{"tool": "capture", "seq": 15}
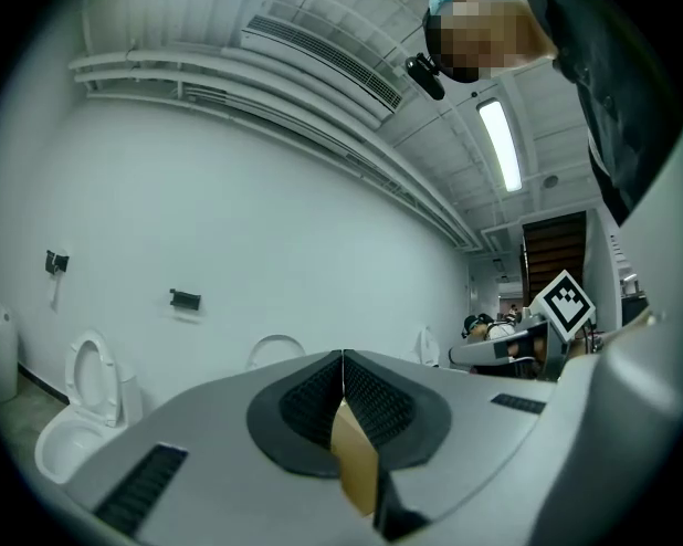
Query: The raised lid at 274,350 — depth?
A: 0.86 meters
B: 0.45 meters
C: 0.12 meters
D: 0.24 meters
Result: A: 0.86 meters
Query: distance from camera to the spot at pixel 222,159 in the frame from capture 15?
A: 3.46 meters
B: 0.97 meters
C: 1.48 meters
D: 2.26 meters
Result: B: 0.97 meters
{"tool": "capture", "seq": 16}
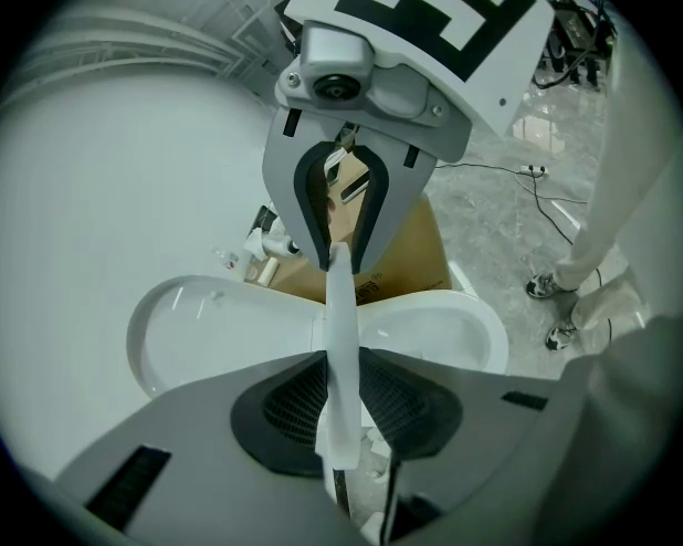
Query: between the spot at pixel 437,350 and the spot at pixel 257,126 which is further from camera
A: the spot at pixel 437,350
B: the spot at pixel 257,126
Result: B: the spot at pixel 257,126
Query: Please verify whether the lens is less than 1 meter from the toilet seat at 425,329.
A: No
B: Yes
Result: B: Yes
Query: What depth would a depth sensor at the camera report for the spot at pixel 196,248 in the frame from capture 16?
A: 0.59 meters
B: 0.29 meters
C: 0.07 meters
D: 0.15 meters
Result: A: 0.59 meters
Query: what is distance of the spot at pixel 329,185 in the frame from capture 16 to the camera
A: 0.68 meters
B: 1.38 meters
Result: A: 0.68 meters
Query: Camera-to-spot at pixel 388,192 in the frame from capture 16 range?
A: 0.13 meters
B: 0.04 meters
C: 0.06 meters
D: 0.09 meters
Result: D: 0.09 meters
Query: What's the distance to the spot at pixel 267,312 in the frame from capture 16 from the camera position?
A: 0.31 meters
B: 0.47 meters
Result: B: 0.47 meters
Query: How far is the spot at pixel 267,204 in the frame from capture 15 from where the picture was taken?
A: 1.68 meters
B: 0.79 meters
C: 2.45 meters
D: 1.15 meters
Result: D: 1.15 meters
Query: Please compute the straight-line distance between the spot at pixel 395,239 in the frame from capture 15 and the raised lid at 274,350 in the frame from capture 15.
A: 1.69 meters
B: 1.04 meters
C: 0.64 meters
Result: A: 1.69 meters
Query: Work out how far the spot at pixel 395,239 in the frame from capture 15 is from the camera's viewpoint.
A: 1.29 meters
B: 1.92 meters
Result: B: 1.92 meters
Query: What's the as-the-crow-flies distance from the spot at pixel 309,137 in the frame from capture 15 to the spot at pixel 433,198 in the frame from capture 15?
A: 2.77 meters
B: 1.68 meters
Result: B: 1.68 meters
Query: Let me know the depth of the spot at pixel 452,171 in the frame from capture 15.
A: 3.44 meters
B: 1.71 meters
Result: B: 1.71 meters
